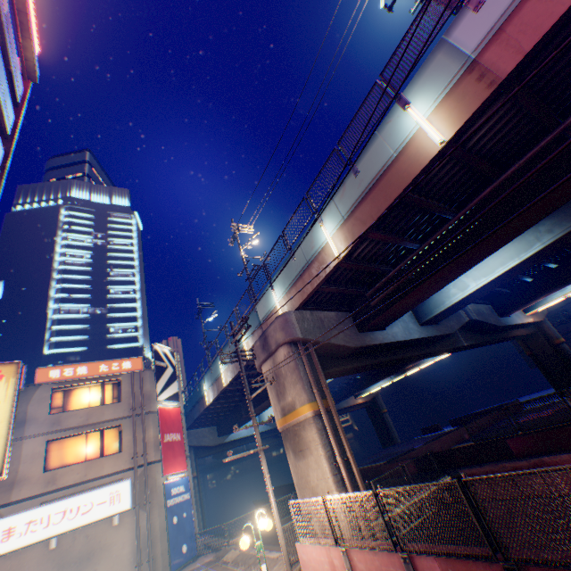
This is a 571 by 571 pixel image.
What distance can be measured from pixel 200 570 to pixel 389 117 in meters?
22.5

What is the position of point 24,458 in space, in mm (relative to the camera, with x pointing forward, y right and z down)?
(15406, -14082, 9316)

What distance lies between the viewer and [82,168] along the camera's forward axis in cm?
7381

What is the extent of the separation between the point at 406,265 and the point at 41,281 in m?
57.4

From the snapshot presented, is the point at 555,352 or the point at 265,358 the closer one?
the point at 265,358

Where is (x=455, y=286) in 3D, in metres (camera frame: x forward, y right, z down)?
(16.17, 9.63, 0.08)

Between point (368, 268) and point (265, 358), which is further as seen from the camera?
point (265, 358)

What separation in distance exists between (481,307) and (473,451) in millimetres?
12666

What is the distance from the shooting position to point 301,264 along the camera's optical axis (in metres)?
13.6

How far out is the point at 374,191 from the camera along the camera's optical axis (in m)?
9.97

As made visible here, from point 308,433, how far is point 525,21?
13.9 meters

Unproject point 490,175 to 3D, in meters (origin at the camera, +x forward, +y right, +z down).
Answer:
(9.41, 6.75, -3.63)

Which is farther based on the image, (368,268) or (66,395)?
(66,395)

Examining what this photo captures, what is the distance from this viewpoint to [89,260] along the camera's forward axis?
53250 millimetres

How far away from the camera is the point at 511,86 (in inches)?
275

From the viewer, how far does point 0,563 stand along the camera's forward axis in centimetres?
1314

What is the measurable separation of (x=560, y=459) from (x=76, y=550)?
22945 mm

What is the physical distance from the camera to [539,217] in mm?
10172

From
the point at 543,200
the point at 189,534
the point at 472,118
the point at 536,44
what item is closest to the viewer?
the point at 536,44

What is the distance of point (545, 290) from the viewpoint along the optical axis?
21438mm

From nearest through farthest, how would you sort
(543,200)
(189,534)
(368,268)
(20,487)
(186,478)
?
(543,200)
(368,268)
(20,487)
(189,534)
(186,478)

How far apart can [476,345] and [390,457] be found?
1532 centimetres

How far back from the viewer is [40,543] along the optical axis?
551 inches
